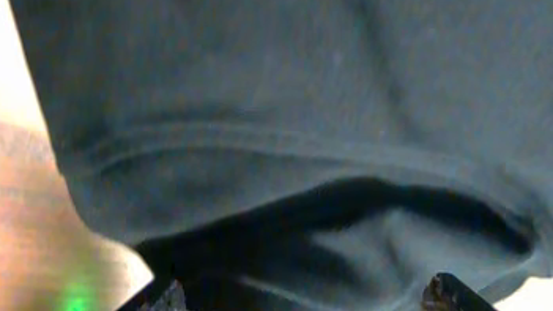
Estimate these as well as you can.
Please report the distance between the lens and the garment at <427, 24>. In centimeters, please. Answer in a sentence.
Along the camera's viewing axis, the garment at <427, 24> is 13.9cm out.
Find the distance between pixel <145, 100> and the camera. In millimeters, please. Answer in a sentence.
Relative to the camera, pixel <145, 100> sits at a depth of 139mm.
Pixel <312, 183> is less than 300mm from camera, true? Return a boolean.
True
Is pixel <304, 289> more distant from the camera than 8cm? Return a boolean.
True
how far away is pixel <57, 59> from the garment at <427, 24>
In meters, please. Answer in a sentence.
From the garment at <427, 24> to pixel <57, 59> it is 0.100m.
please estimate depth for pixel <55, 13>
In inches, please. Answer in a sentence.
From the viewpoint of this photo, pixel <55, 13> is 5.0in away.
